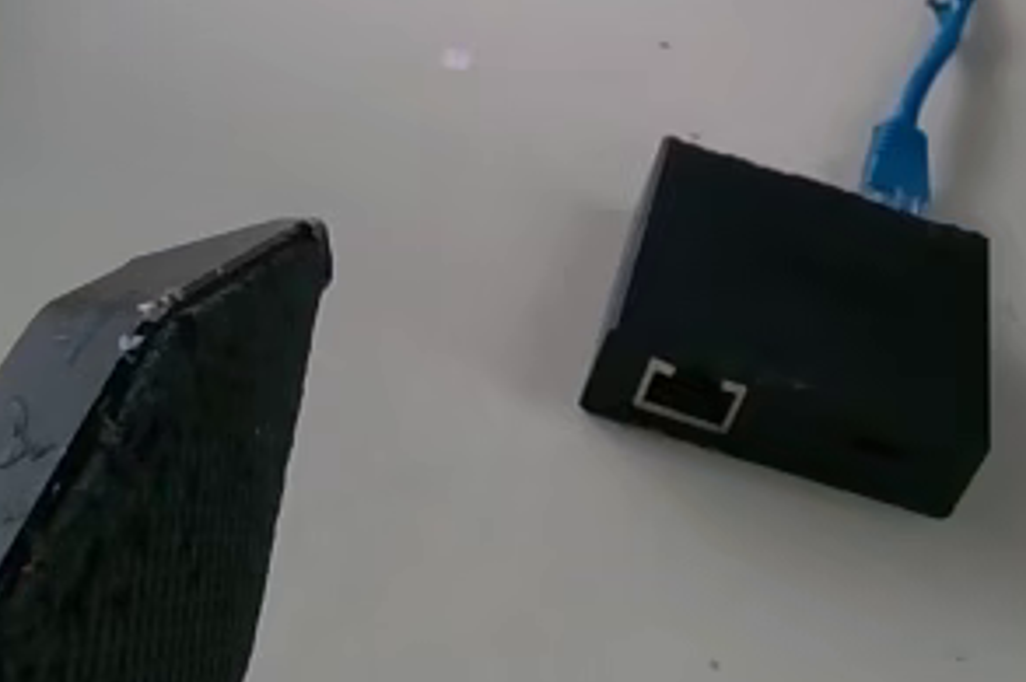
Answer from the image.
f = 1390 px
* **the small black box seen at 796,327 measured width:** 5.4 cm
